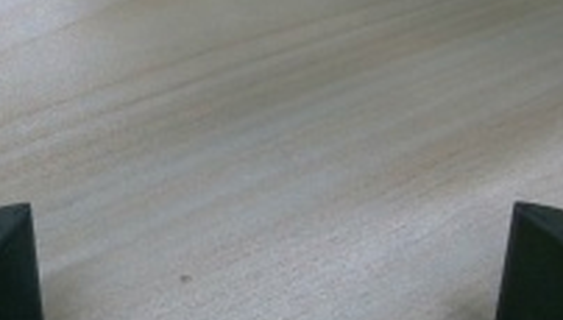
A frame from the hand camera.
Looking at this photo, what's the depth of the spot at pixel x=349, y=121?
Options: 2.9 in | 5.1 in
5.1 in
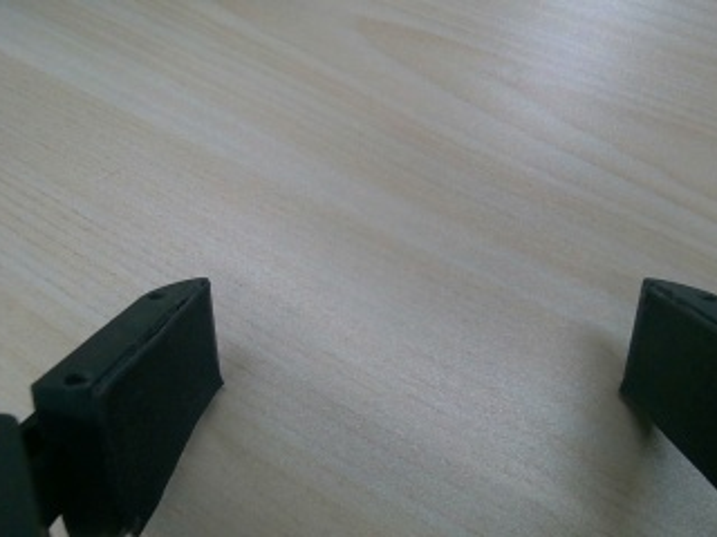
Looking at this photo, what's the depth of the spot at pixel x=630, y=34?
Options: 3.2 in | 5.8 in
5.8 in
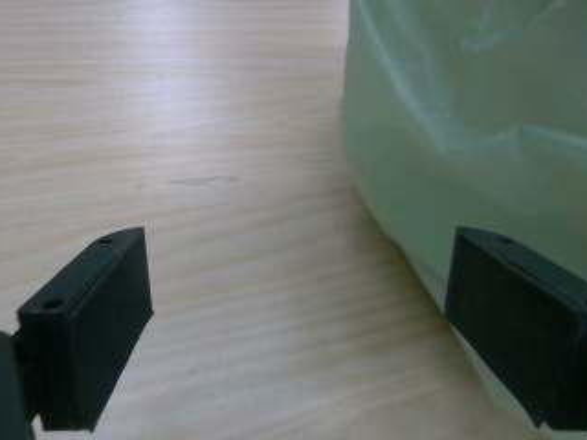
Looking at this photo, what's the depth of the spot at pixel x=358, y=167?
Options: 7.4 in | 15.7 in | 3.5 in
7.4 in
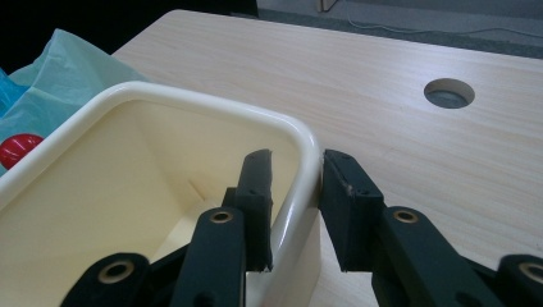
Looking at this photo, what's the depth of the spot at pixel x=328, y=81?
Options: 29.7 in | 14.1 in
14.1 in
